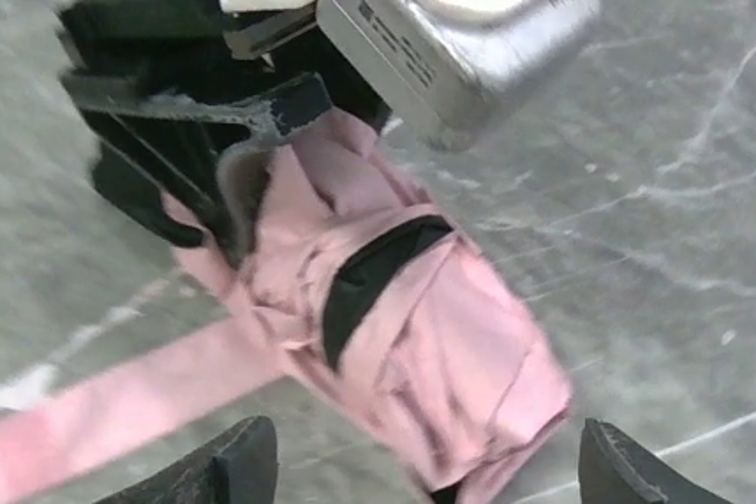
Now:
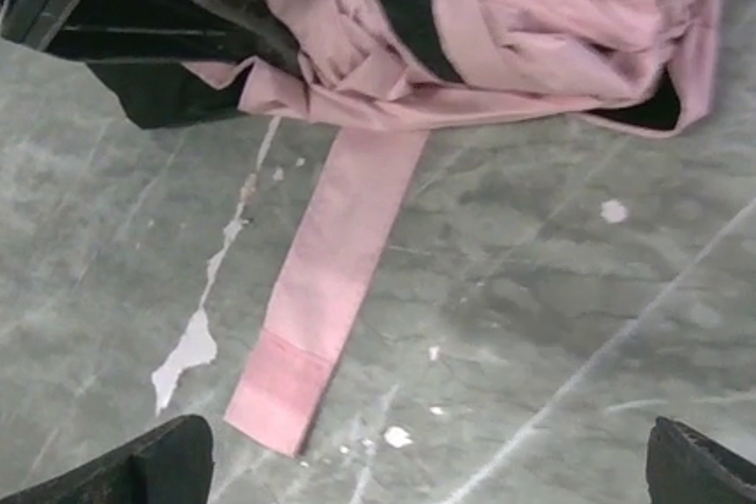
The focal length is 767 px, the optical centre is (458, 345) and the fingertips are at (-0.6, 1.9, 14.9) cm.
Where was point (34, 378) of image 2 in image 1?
out of view
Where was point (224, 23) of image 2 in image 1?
[220, 200]
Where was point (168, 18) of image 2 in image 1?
[185, 166]
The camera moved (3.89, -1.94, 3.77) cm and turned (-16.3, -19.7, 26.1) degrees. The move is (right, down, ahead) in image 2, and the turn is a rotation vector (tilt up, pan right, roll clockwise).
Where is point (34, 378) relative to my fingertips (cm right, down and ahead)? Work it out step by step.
Same point in image 1: out of view, so can't triangulate
Depth ≈ 28.2 cm
Right of the camera = (x - centre x) · depth / focal length = (34 - 458) · 28.2 / 767 = -15.6 cm
Down from the camera = (y - centre y) · depth / focal length = (378 - 345) · 28.2 / 767 = 1.2 cm
Offset = (right, down, depth) - fingertips = (-15.6, 1.2, 28.2) - (-0.6, 1.9, 14.9) = (-15.0, -0.7, 13.3) cm
Between the fingers? no
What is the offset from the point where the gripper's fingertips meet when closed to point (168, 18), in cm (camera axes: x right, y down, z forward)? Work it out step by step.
Same point in image 1: (185, 166)
Lens distortion: small
With the camera's turn undone = (185, 166) rotated by (16.3, 19.7, -26.1) degrees = (341, 31)
Disparity in x = 341 - 168 = 173 px
Pixels from centre = 341 - 458 = -117 px
Depth = (focal length · move right - pixels from centre · move ahead) / disparity = (767 · 3.89 - (-117) · 3.77) / 173 = (2983.63 - (-441.09)) / 173 = 3424.72 / 173 = 19.8 cm
Right of the camera = (x - centre x) · depth / focal length = (168 - 458) · 19.8 / 767 = -7.5 cm
Down from the camera = (y - centre y) · depth / focal length = (18 - 345) · 19.8 / 767 = -8.4 cm
Offset = (right, down, depth) - fingertips = (-7.5, -8.4, 19.8) - (-0.6, 1.9, 14.9) = (-6.9, -10.3, 4.9) cm
Between the fingers? no
